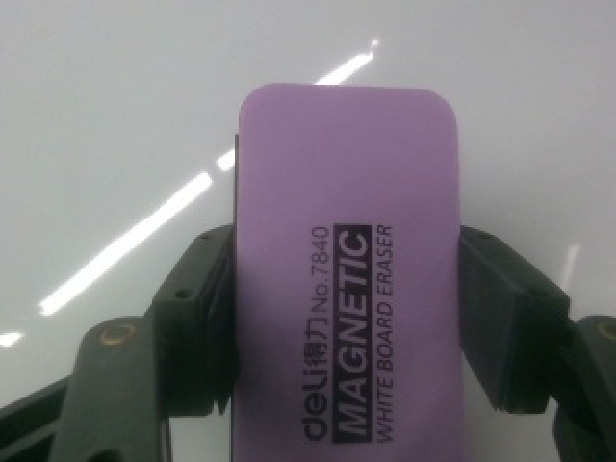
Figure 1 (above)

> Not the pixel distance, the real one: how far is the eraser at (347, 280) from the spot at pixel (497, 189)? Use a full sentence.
The straight-line distance between the eraser at (347, 280) and the spot at pixel (497, 189) is 127 millimetres.
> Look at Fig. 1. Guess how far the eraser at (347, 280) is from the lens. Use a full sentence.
The photo places the eraser at (347, 280) at a depth of 85 millimetres.
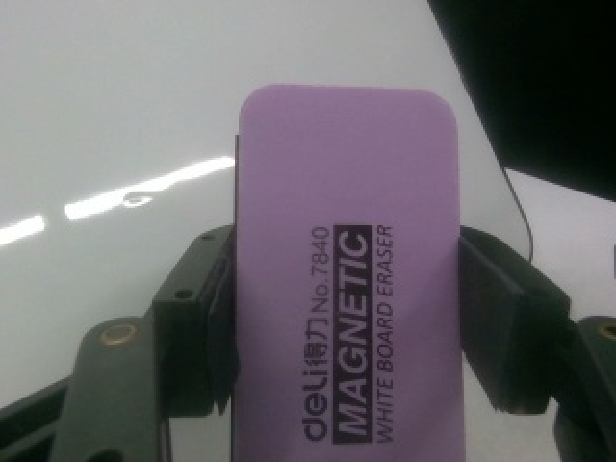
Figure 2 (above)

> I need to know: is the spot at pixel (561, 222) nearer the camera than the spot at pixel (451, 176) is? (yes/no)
No
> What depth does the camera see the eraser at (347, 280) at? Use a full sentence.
Along the camera's viewing axis, the eraser at (347, 280) is 84 millimetres out.
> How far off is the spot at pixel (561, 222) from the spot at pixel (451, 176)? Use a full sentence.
The 3D distance between the spot at pixel (451, 176) and the spot at pixel (561, 222) comes to 391 millimetres.
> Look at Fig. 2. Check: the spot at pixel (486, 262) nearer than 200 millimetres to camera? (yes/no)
Yes
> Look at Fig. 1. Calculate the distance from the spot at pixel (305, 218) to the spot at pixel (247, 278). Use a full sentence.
The straight-line distance between the spot at pixel (305, 218) and the spot at pixel (247, 278) is 17 millimetres.
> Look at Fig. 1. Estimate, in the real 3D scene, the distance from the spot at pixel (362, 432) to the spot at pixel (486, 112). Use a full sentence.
Taking depth into account, the spot at pixel (362, 432) and the spot at pixel (486, 112) are 155 millimetres apart.
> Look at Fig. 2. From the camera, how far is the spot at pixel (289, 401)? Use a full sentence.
The depth of the spot at pixel (289, 401) is 81 millimetres.
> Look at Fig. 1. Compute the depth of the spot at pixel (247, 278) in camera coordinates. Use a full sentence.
Seen from the camera, the spot at pixel (247, 278) lies at a depth of 84 millimetres.
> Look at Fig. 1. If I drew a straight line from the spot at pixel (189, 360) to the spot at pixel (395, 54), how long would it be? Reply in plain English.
Straight-line distance, the spot at pixel (189, 360) to the spot at pixel (395, 54): 166 millimetres.
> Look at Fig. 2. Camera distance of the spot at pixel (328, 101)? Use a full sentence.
The depth of the spot at pixel (328, 101) is 89 millimetres.
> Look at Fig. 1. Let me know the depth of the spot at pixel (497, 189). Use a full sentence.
The distance from the camera to the spot at pixel (497, 189) is 183 millimetres.
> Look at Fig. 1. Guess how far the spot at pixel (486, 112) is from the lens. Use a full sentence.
Judging by eye, the spot at pixel (486, 112) is 186 millimetres from the camera.
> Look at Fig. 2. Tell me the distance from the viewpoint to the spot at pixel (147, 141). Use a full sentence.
In camera coordinates, the spot at pixel (147, 141) has a depth of 199 millimetres.
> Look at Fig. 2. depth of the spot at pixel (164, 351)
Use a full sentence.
From where the picture was taken, the spot at pixel (164, 351) is about 67 millimetres away.
